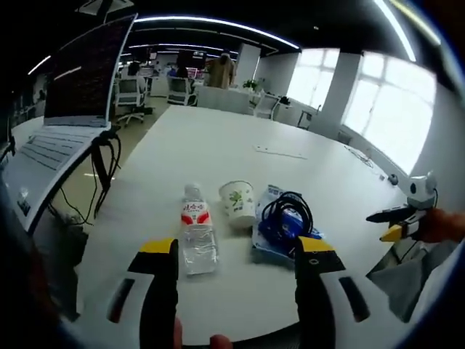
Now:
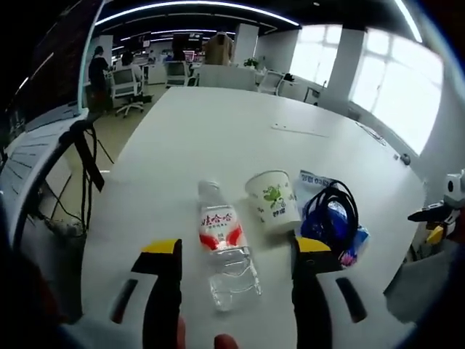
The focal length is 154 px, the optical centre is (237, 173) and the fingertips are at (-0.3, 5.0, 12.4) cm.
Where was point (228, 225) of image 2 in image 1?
[200, 211]
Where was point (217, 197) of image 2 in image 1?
[197, 196]
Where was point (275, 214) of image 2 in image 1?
[235, 210]
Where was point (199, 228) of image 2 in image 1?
[181, 213]
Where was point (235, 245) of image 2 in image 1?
[203, 223]
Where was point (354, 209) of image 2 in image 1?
[309, 216]
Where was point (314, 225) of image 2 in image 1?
[269, 223]
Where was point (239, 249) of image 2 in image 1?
[206, 228]
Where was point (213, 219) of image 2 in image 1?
[191, 207]
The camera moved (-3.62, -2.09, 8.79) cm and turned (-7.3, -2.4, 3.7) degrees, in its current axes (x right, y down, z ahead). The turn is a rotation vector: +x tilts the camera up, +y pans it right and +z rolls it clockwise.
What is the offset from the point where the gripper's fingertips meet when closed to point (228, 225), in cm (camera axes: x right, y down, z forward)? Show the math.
Same point in image 1: (200, 211)
Lens distortion: small
Without the rotation = (200, 211) rotated by (7.3, 2.4, -3.7) degrees = (209, 192)
Shift in y = 192 − 225 = -33 px
Pixels from centre = 192 − 173 = 19 px
Depth = (focal length × move down − pixels from centre × move ahead) ÷ shift = (154 × (-2.09) − 19 × 8.79) ÷ (-33) = (-321.86 − 167.01) ÷ (-33) = -488.87 ÷ (-33) = 14.8 cm
Right of the camera ≈ -0.9 cm
Down from the camera ≈ 5.2 cm
Offset = (right, down, depth) − fingertips = (-0.9, 5.2, 14.8) − (-0.3, 5.0, 12.4) = (-0.6, 0.2, 2.4) cm
Would closing now pinch that exact spot? no
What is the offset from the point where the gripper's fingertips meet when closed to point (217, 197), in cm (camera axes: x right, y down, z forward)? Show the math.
Same point in image 1: (197, 196)
Lens distortion: small
Without the rotation = (197, 196) rotated by (7.3, 2.4, -3.7) degrees = (205, 178)
Shift in y = 178 − 197 = -19 px
Pixels from centre = 178 − 173 = 5 px
Depth = (focal length × move down − pixels from centre × move ahead) ÷ shift = (154 × (-2.09) − 5 × 8.79) ÷ (-19) = (-321.86 − 43.95) ÷ (-19) = -365.81 ÷ (-19) = 19.3 cm
Right of the camera = (x − centre x) × depth ÷ focal length = (217 − 237) × 19.3 ÷ 154 = -2.5 cm
Down from the camera = (y − centre y) × depth ÷ focal length = (197 − 173) × 19.3 ÷ 154 = 3.0 cm
Offset = (right, down, depth) − fingertips = (-2.5, 3.0, 19.3) − (-0.3, 5.0, 12.4) = (-2.2, -2.0, 6.9) cm
Would closing now pinch that exact spot? no
